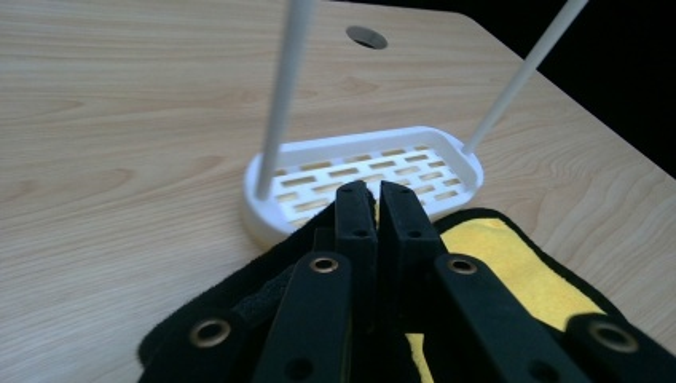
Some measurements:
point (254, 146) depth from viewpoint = 231 millimetres.
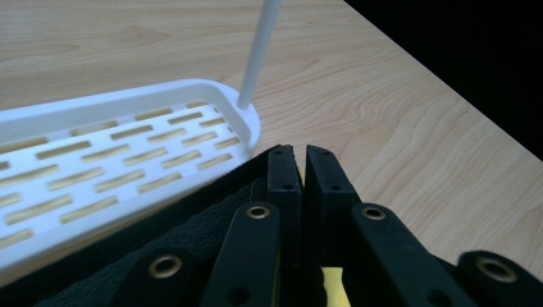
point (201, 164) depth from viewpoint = 153 millimetres.
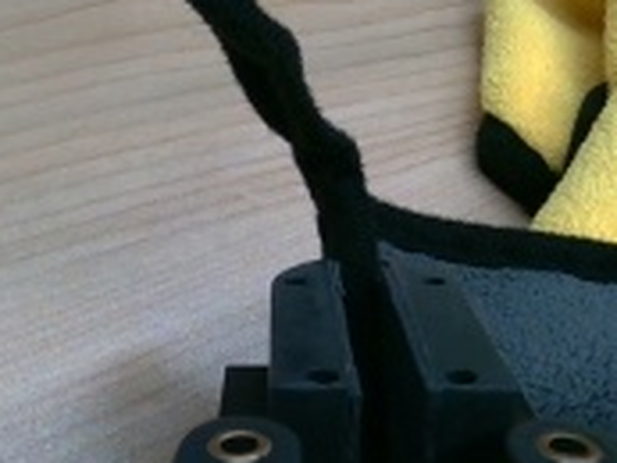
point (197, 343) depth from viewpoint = 146 millimetres.
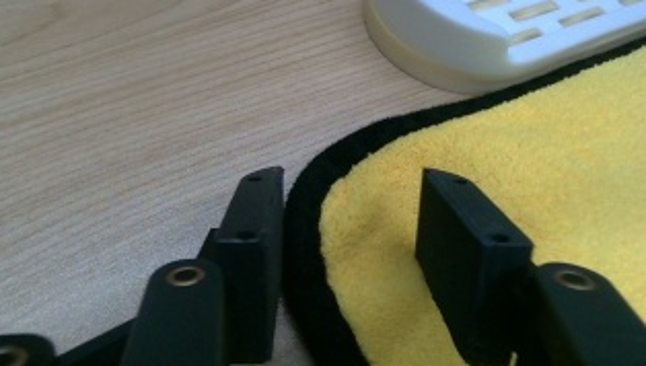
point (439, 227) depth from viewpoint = 86 millimetres.
